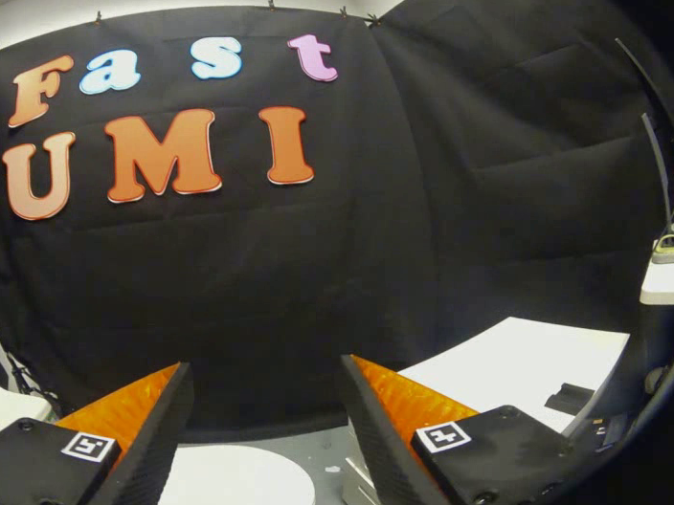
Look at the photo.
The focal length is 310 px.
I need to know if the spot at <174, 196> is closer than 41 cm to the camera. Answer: no
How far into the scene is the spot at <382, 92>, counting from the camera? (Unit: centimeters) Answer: The camera is 120.2 cm from the spot at <382, 92>.
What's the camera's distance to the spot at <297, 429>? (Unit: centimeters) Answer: 125.2 cm, roughly.
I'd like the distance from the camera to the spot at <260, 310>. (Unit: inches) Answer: Looks like 42.6 in.
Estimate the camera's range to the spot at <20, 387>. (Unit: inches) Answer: Roughly 29.6 in.
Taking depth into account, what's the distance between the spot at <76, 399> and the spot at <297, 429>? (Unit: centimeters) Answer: About 108.0 cm apart.
